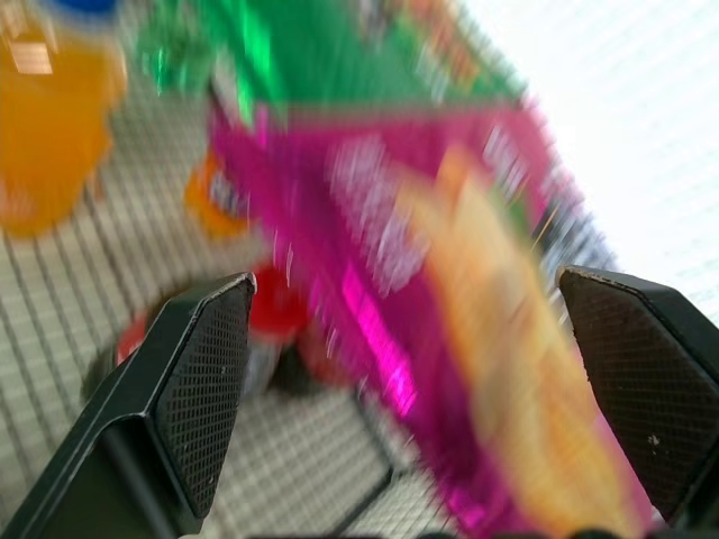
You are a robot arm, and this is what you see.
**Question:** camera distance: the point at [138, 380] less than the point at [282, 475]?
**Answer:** yes

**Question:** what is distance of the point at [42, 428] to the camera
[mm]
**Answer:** 209

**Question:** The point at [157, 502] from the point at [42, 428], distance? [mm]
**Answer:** 193

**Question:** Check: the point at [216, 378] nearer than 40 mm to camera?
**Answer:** no

